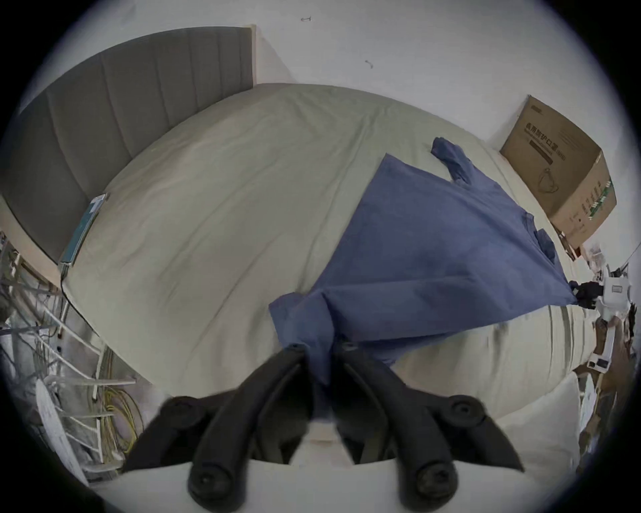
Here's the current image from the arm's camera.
In this image, the depth of the spot at pixel (278, 140) is roughly 30.2 cm.
The spot at pixel (210, 135) lies at roughly 31.6 cm from the camera.
Straight-line distance, the spot at pixel (234, 382) to the spot at pixel (425, 293): 19.1 cm.
Measured point to point, the spot at pixel (318, 151) and the spot at pixel (278, 140) are 8.5 cm apart.
